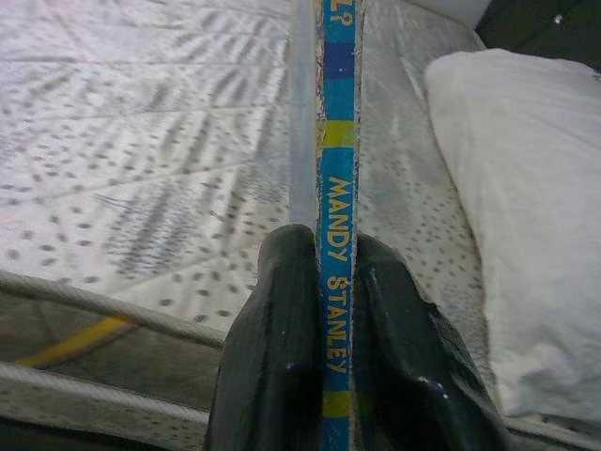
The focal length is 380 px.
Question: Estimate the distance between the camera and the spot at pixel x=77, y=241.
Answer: approximately 11.3 in

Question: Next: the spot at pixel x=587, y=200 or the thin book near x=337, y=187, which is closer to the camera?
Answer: the thin book near x=337, y=187

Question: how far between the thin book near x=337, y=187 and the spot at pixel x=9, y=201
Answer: approximately 12.7 in

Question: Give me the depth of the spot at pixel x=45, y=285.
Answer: approximately 10.3 in

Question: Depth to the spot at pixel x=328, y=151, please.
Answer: approximately 2.8 in

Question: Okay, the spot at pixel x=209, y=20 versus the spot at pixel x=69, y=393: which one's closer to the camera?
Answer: the spot at pixel x=69, y=393

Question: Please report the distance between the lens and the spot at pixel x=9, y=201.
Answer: approximately 11.4 in

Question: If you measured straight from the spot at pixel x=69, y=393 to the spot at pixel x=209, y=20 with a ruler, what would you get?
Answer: approximately 23.2 in

